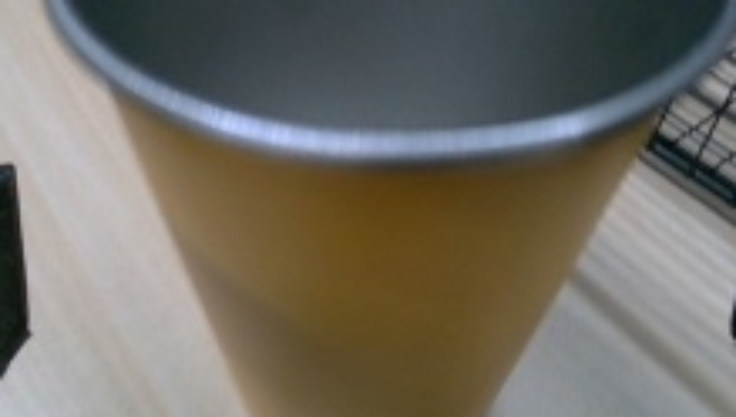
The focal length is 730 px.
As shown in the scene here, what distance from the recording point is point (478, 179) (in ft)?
0.231

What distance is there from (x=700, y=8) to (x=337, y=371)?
0.226 ft

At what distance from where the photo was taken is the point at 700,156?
217 millimetres

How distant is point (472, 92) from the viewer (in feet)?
0.482

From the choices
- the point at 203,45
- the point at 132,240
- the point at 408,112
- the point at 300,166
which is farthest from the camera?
the point at 132,240

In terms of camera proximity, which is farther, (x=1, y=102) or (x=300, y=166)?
(x=1, y=102)

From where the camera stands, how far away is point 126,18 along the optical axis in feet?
0.347

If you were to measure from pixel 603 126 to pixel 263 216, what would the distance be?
0.035 m

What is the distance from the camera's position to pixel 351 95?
156mm

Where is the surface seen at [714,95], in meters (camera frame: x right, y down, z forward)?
(0.110, -0.037, 0.240)

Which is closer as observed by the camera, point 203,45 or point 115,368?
point 203,45

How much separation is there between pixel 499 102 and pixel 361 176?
0.082 m

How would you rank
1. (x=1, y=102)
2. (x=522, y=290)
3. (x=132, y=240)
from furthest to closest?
(x=1, y=102) → (x=132, y=240) → (x=522, y=290)

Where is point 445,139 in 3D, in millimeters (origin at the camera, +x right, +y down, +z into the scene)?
(7, -6, 66)

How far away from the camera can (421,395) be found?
12.0 cm

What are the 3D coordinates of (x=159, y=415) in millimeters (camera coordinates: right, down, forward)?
(-47, 46, 166)

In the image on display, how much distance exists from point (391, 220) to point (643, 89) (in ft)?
0.089

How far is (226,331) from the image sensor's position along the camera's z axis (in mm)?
120

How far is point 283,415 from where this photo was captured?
13.8cm

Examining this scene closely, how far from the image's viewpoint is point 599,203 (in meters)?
0.090

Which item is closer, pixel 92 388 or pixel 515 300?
pixel 515 300

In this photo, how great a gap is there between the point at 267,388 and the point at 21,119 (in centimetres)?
14.5

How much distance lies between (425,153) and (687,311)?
0.489 ft
